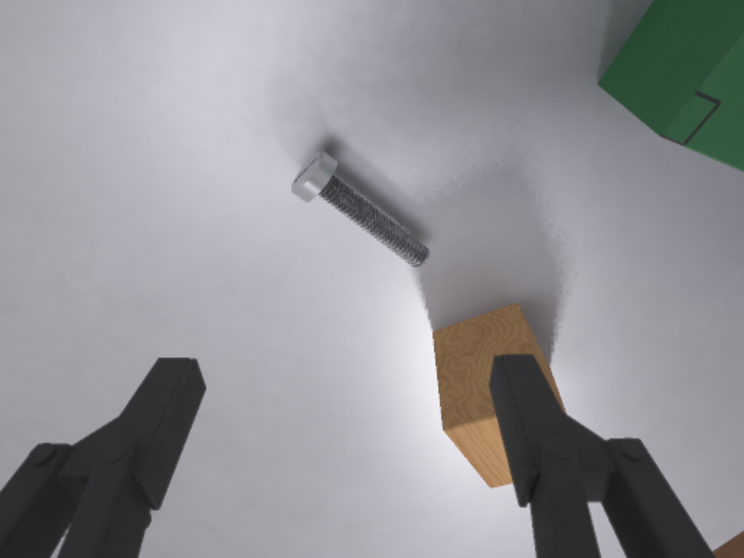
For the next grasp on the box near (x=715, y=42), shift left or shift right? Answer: right
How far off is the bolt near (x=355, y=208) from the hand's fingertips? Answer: about 0.092m
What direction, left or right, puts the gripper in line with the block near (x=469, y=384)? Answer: right
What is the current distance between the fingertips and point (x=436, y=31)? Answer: about 0.128m
